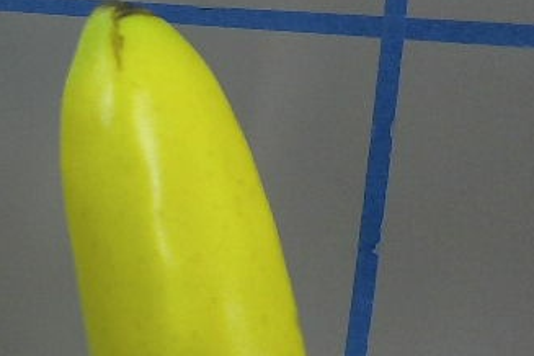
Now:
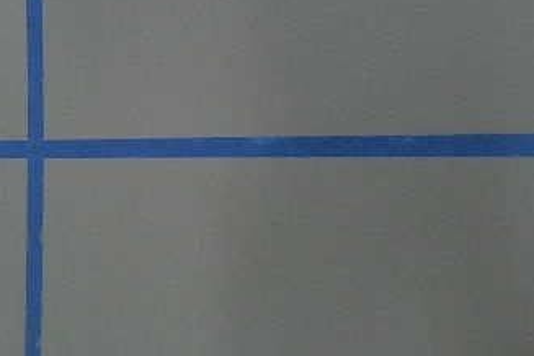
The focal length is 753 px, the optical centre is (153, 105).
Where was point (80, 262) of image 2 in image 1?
[441, 163]
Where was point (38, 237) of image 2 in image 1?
[386, 131]
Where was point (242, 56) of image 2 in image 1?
out of view
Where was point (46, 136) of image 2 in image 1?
[406, 14]
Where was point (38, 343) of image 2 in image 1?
[374, 249]
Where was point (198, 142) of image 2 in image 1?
out of view
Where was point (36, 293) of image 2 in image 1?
[377, 193]
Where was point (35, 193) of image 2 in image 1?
[387, 80]
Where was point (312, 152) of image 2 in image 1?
out of view
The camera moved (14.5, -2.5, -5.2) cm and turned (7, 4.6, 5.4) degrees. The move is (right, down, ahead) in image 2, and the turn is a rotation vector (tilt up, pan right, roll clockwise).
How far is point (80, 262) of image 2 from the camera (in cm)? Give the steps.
Match in image 1: (441, 163)
Lens distortion: small
Without the rotation = (441, 163) rotated by (-7, -4.6, -5.4) degrees = (386, 229)
Shift in x = 386 - 80 = 306 px
Pixels from centre = 386 - 153 = 233 px
Depth = (focal length * move right - pixels from centre * move ahead) / shift = (753 * 14.5 - 233 * (-5.2)) / 306 = (10918.5 - (-1211.6)) / 306 = 12130.1 / 306 = 39.6 cm
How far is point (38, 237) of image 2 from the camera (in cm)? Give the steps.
Match in image 1: (386, 131)
Lens distortion: small
Without the rotation = (386, 131) rotated by (-7, -4.6, -5.4) degrees = (329, 203)
Shift in x = 329 - 38 = 291 px
Pixels from centre = 329 - 153 = 176 px
Depth = (focal length * move right - pixels from centre * move ahead) / shift = (753 * 14.5 - 176 * (-5.2)) / 291 = (10918.5 - (-915.2)) / 291 = 11833.7 / 291 = 40.7 cm
